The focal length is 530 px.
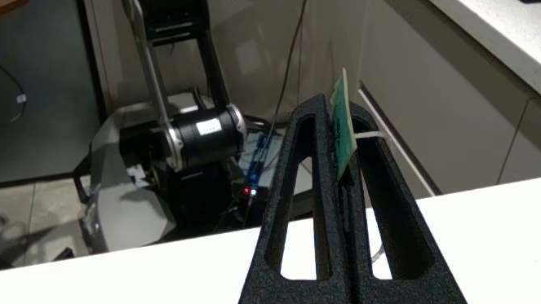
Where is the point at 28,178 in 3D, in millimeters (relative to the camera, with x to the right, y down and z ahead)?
(-805, 91, 1798)

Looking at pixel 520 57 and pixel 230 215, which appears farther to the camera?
pixel 230 215

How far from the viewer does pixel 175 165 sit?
3.825 ft

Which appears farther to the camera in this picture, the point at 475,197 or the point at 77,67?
the point at 77,67

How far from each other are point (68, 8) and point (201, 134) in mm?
633

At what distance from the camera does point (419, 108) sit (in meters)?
1.117

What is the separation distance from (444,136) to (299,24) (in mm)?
792

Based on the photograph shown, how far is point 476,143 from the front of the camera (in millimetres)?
926

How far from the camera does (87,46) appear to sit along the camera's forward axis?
157.9cm

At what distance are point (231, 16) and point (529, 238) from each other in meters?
1.290

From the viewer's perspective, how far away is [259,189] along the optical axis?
1319 millimetres

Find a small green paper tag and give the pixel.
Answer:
(342, 129)

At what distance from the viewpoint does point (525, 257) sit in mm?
445

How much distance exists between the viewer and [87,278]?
1.389ft

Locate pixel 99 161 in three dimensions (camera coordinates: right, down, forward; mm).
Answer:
(-455, 27, 1447)

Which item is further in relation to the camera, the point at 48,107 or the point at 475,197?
the point at 48,107

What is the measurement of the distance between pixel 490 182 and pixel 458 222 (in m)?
0.467

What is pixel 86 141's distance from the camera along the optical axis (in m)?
1.767
